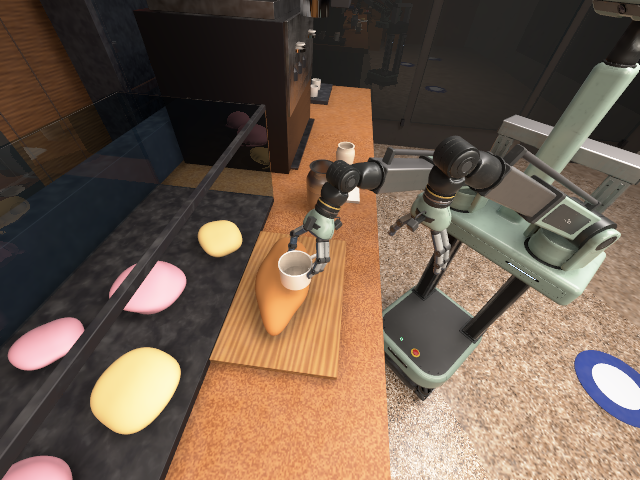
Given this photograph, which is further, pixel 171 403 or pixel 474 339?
pixel 474 339

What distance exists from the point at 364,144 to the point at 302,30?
676 mm

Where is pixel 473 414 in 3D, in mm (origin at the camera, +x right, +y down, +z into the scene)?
(863, 982, 1508)

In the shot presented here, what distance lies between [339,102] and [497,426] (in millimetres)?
2411

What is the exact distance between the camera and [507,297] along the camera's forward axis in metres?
1.26

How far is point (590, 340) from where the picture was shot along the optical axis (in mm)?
1859

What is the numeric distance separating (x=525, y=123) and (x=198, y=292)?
1.27 meters

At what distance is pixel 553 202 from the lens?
0.61 m

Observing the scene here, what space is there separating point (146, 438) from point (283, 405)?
29.6 cm

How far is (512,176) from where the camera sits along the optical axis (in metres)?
0.52

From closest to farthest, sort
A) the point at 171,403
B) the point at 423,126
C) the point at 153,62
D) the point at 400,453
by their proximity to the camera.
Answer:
1. the point at 171,403
2. the point at 153,62
3. the point at 400,453
4. the point at 423,126

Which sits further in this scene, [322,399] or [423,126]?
[423,126]

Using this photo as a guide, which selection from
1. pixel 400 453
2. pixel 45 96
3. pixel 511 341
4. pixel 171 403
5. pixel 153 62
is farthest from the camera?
pixel 511 341

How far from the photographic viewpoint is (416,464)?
1.34 m

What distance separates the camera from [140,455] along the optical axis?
558 mm

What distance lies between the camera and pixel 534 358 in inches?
68.91

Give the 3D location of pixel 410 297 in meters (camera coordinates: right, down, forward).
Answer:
(0.583, 0.371, 1.728)

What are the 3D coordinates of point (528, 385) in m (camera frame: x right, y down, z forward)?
(1.268, 0.885, 1.631)

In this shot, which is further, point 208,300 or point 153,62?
point 153,62

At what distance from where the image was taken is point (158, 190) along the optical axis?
1197mm

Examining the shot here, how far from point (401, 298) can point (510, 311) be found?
945mm

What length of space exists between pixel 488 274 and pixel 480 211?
1.49 meters

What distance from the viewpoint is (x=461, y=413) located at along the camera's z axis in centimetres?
150.9
